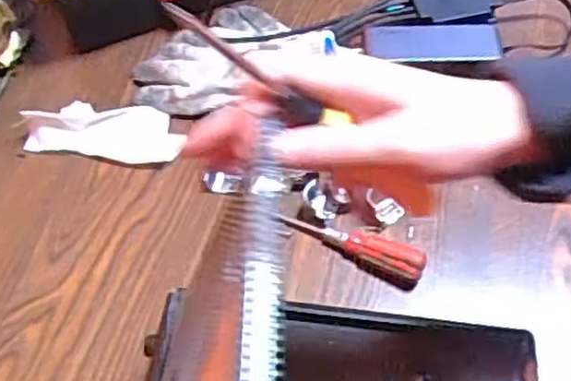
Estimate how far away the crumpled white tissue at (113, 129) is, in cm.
64.8
